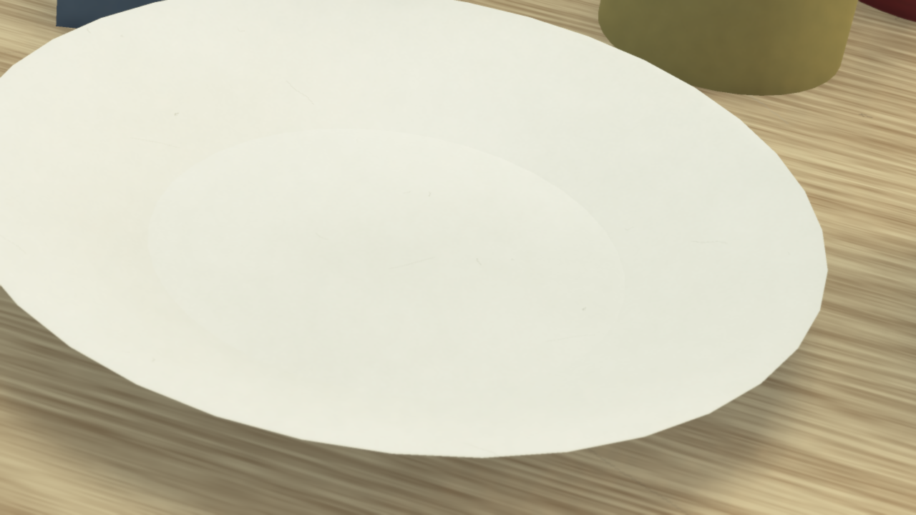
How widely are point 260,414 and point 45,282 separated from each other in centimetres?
5.1

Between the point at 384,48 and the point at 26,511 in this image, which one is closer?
the point at 26,511

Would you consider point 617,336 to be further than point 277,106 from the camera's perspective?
No

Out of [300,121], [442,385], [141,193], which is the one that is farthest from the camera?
[300,121]

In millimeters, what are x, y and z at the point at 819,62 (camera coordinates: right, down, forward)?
(84, -45, 489)

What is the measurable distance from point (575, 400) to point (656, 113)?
10.0 centimetres

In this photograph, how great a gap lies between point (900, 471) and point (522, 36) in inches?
5.36

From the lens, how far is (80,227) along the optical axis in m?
0.382

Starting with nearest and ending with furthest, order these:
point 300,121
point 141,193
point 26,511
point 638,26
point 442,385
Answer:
point 26,511
point 442,385
point 141,193
point 300,121
point 638,26

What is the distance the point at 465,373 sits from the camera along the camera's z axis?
14.62 inches

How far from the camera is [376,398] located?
0.357 m

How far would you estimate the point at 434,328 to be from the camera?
0.382m

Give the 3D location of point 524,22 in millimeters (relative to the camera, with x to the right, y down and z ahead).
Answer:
(15, -51, 458)

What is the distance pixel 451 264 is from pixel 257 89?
0.214 feet

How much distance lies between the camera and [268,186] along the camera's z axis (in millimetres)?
415

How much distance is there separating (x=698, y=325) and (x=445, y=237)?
56mm

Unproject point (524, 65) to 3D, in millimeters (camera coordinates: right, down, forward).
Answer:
(14, -41, 451)

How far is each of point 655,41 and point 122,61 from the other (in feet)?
0.423

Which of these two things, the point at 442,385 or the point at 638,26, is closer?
the point at 442,385

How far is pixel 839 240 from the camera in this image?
0.436 metres

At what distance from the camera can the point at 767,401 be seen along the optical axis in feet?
1.260

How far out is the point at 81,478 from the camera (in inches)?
13.37

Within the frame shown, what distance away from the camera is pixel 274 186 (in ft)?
1.363
